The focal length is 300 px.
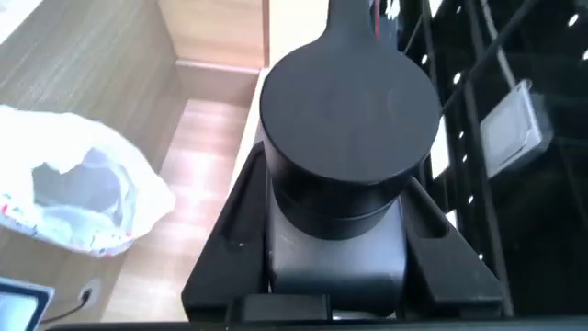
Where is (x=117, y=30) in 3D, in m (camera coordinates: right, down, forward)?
(-0.328, -0.246, 0.548)

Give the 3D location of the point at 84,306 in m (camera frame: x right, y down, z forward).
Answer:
(-0.410, 0.280, 0.574)

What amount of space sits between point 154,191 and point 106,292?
25.8cm

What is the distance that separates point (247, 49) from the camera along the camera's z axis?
74.7cm

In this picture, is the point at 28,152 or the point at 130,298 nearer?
the point at 28,152

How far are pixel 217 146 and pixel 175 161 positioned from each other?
0.115 meters

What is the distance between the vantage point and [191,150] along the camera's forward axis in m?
0.813

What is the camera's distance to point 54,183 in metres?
0.445

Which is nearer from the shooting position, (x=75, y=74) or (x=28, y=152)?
(x=28, y=152)

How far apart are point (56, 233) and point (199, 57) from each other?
54.3cm

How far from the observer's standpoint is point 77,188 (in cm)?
49.5

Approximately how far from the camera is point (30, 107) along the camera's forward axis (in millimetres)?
403

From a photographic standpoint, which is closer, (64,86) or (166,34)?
(64,86)

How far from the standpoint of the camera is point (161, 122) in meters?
0.759

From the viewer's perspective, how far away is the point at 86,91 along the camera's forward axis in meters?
0.498

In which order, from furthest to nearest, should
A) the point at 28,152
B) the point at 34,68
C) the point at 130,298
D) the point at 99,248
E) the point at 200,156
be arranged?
the point at 200,156
the point at 130,298
the point at 99,248
the point at 34,68
the point at 28,152

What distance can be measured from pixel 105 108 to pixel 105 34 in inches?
5.13

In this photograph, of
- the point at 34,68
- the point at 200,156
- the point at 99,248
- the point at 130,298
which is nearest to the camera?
the point at 34,68

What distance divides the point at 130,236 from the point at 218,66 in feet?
1.594

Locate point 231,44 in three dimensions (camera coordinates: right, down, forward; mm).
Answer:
(-157, -297, 742)

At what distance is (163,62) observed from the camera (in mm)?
725

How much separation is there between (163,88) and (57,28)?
12.76 inches

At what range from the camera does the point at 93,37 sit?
494 mm
